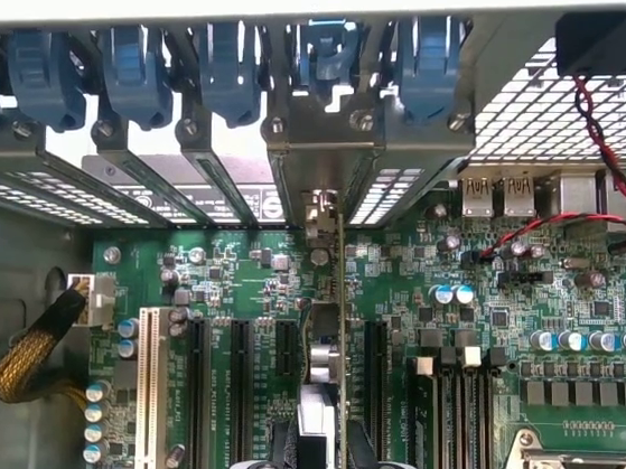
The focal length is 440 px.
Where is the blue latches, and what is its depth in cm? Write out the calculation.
Location: (229, 61)
Endpoints: (201, 77), (258, 71)
Size in the image = √((258 − 201)² + (77 − 71)²) = 57 px
Actual size ≈ 1.2 cm
Depth = focal length × actual size / size in the image = 440 × 1.2 / 57 = 9.3 cm
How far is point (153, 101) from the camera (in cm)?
9.2
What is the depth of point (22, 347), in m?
0.145
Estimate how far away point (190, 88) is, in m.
0.099
